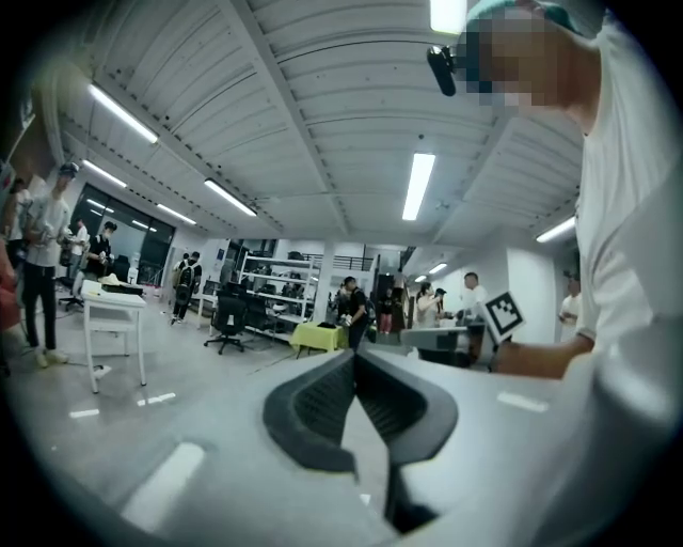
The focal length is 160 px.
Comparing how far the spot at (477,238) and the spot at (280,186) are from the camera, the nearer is the spot at (280,186).
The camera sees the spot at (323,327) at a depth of 8.9 ft.
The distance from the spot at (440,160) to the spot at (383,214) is 5.2 ft.
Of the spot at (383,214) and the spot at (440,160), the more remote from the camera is the spot at (383,214).
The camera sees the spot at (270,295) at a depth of 11.3 ft.
